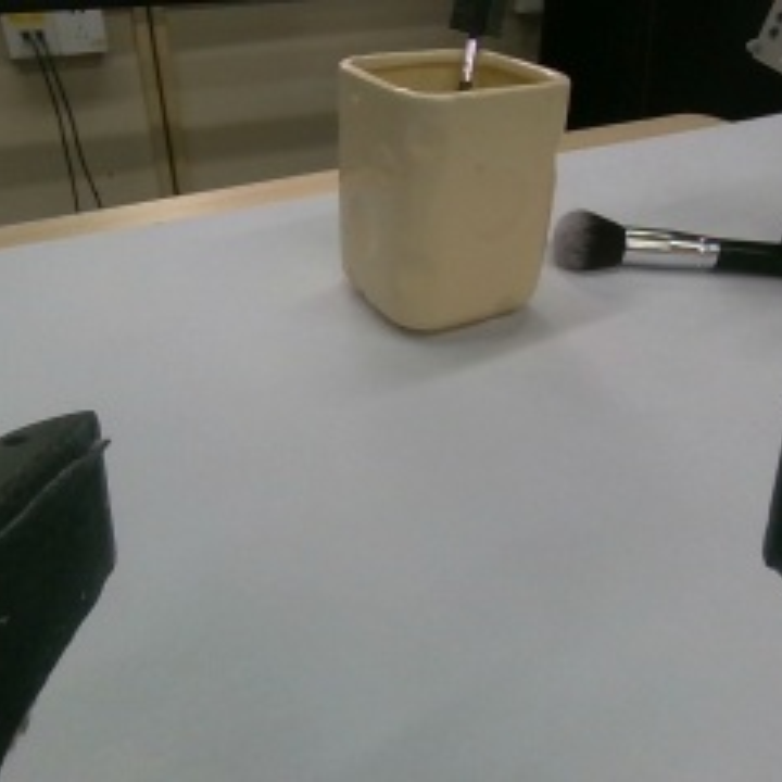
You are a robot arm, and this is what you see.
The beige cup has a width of 96 millimetres.
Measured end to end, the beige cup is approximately 134 millimetres.
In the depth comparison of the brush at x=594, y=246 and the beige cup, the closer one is the beige cup.
